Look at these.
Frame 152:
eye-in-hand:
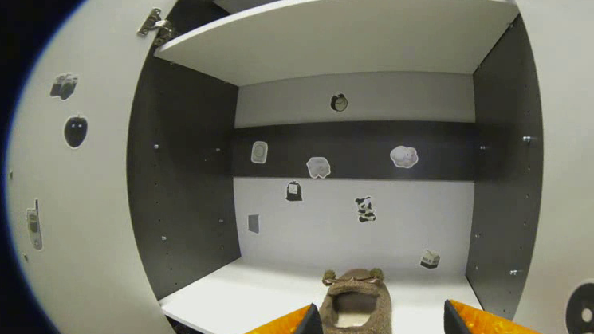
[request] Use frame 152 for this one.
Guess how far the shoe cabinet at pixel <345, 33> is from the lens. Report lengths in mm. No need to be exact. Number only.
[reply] 312
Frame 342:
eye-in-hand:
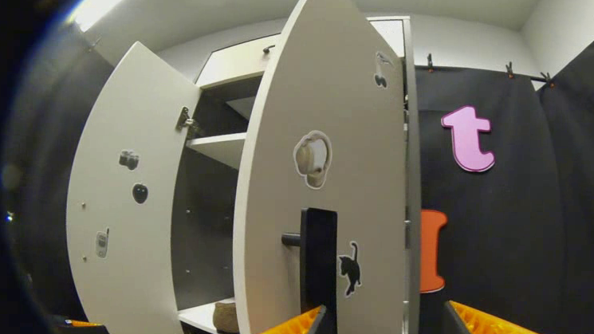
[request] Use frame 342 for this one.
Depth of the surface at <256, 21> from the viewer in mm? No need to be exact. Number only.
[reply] 1903
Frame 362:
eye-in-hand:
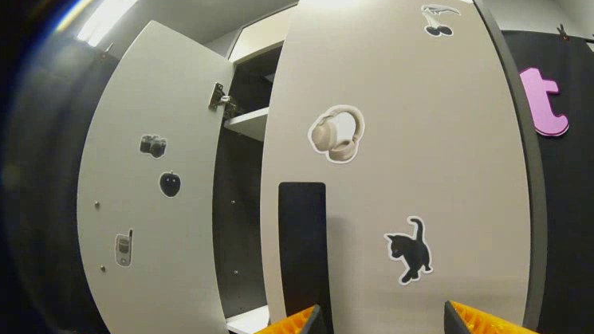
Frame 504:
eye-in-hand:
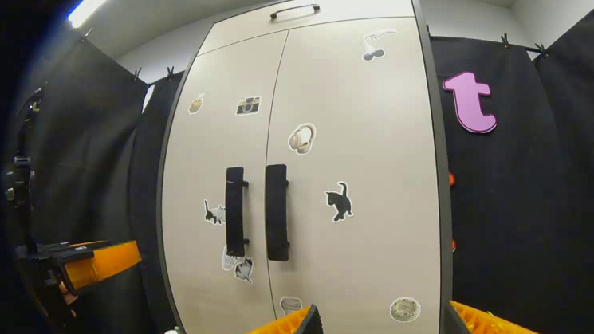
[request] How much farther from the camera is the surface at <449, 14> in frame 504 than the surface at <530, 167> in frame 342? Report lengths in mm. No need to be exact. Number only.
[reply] 694
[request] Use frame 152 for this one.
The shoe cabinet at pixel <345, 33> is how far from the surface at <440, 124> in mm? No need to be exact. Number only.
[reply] 257
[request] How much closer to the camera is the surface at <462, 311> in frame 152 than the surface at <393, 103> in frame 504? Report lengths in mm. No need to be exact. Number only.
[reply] 239
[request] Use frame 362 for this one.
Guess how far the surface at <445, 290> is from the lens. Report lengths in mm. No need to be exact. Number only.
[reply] 166
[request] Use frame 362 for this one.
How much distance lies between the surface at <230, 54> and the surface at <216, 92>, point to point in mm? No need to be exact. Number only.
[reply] 136
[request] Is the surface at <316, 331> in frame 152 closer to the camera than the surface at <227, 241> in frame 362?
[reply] yes
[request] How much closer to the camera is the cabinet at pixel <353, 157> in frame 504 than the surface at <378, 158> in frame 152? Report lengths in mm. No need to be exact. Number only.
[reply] 117
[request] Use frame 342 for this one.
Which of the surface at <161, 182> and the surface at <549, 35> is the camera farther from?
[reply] surface at <549, 35>
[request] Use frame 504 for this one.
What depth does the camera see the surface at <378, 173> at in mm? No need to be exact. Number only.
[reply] 320
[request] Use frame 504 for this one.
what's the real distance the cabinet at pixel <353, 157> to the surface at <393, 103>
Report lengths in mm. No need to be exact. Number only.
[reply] 107
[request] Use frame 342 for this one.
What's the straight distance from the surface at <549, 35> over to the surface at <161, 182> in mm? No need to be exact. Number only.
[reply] 2091
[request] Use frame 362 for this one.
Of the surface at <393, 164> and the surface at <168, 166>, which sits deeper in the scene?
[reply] surface at <168, 166>
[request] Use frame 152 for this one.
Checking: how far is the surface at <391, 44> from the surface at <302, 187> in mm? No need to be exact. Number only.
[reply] 342
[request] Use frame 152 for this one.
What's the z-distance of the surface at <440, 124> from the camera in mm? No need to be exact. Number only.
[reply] 407
